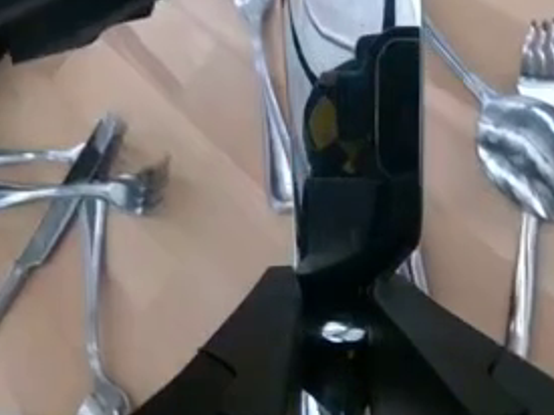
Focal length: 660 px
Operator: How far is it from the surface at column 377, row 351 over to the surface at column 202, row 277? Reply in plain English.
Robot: My estimate is 26.3 cm.
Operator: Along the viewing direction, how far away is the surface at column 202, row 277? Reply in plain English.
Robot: Depth: 35.0 cm.
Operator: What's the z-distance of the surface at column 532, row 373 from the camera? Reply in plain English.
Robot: The depth is 7.2 cm.
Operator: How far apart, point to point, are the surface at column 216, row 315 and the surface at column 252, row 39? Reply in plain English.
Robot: roughly 16.2 cm
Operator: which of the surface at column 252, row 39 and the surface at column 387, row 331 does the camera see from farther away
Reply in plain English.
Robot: The surface at column 252, row 39 lies farther out.
